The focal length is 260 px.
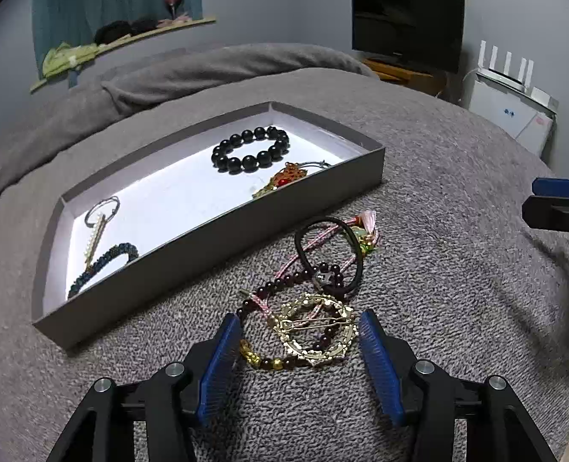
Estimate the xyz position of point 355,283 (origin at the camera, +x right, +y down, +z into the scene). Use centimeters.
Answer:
(4.0, 2.9, 14.0)

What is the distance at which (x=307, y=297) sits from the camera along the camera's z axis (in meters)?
0.139

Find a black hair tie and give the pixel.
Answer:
(329, 254)

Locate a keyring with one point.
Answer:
(101, 214)

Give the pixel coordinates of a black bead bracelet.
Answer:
(252,148)

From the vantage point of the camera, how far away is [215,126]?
11.67 inches

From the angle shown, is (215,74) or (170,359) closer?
(170,359)

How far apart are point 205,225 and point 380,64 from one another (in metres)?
1.397

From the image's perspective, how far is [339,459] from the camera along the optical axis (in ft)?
0.265

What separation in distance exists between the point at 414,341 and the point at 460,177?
18.5 cm

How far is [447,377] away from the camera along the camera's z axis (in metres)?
0.061

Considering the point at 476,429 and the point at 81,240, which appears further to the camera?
the point at 81,240

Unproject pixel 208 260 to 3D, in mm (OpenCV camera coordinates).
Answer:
(-47, 18, 156)

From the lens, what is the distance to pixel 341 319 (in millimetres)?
126

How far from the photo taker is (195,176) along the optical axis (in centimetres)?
25.6

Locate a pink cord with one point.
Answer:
(365, 227)

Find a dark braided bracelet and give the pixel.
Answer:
(101, 265)

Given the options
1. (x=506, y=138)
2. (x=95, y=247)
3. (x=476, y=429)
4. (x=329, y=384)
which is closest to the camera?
(x=476, y=429)

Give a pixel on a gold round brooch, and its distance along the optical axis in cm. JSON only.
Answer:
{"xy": [316, 333], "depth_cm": 12.4}

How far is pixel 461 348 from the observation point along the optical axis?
0.374 ft

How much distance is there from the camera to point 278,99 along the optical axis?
1.461 ft

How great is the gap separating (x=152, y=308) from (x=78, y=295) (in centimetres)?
4.9

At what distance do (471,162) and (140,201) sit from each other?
1.207 feet
